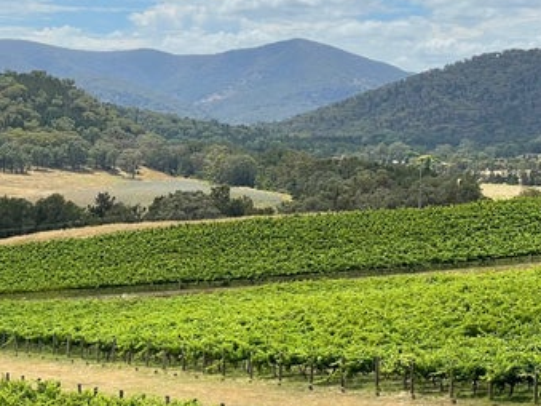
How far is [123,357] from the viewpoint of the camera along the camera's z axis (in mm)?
50551

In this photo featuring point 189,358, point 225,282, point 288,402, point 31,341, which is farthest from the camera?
point 225,282

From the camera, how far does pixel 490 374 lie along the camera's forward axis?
35.1 m

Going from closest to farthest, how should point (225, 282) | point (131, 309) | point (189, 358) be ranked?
1. point (189, 358)
2. point (131, 309)
3. point (225, 282)

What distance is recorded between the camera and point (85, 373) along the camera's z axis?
47.6m

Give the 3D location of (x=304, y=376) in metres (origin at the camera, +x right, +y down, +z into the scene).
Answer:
(1.32, 6.88, 42.62)

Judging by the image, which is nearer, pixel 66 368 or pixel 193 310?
pixel 66 368

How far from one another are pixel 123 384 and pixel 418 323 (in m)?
13.5

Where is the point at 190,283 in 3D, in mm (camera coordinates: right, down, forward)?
(-5944, 6002, 79342)

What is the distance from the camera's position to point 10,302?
7369 centimetres

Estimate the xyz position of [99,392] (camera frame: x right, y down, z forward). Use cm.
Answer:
(-631, 699, 3916)

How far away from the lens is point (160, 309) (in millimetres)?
65318

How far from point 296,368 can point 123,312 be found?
23.0m

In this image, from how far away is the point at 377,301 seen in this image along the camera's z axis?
179ft

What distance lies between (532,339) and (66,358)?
2295 cm

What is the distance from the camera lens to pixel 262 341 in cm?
4646

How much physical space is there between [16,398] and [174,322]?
22808 millimetres

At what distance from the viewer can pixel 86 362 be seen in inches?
2020

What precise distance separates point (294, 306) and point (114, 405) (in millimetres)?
25021

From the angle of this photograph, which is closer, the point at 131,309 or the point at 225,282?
the point at 131,309

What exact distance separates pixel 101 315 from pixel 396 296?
61.8ft

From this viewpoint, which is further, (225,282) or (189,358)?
(225,282)

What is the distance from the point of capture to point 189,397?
40103 millimetres
